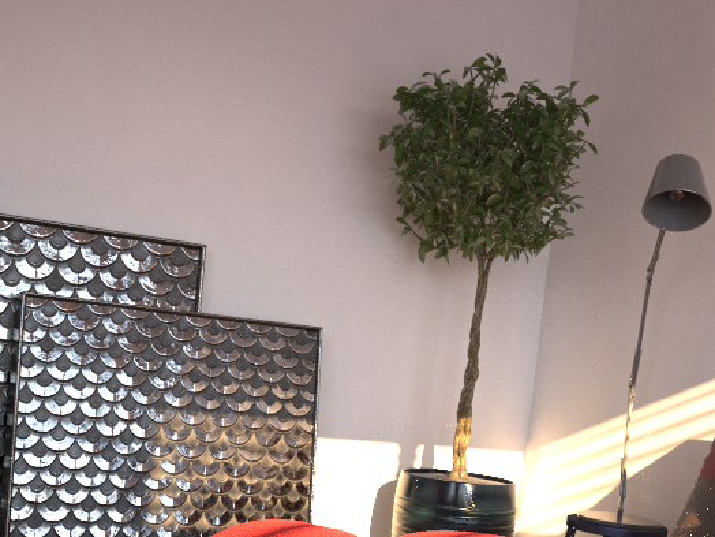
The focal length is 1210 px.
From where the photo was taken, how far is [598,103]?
187 inches

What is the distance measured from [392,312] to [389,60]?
92 centimetres

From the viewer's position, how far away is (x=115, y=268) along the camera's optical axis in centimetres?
395

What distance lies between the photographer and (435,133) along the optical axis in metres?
4.17

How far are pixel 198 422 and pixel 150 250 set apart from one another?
58 centimetres

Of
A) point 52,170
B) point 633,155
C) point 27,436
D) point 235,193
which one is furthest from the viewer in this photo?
point 633,155

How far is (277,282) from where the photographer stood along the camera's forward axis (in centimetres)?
432

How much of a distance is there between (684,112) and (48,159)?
218 cm

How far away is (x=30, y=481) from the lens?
367 cm

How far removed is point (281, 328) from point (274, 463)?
1.51 ft

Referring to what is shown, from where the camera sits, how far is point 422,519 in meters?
4.07

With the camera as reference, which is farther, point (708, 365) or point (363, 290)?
point (363, 290)

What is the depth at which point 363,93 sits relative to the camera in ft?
14.7

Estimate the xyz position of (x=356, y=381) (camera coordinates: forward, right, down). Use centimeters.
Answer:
(447, 0, 42)

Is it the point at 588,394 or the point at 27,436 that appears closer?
the point at 27,436

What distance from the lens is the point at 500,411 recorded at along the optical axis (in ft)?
15.7

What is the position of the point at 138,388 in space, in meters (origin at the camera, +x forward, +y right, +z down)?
(3.87, -0.70, 0.38)

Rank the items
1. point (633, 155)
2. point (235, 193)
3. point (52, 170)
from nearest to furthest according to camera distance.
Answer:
point (52, 170) → point (235, 193) → point (633, 155)

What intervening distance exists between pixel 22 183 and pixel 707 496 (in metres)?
2.30

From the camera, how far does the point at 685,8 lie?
14.4ft

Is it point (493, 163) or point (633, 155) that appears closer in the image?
point (493, 163)

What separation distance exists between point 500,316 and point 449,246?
53 cm

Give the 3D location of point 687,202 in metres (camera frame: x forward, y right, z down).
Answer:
(3.51, 0.96, -0.19)
